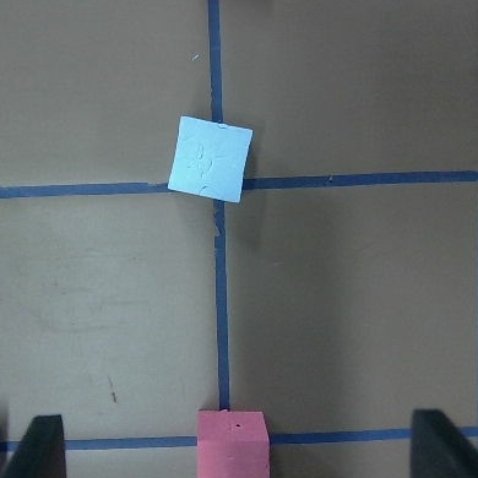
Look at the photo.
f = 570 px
From the tips of the fingers, how far forward along the approach axis is the blue block? Roughly is fine. Tell me briefly.
0.31 meters or so.
What is the up/down distance the TCP must travel in the tool frame to align with the blue block? Roughly is fine. Tell me briefly.
The blue block is 0.08 meters up.
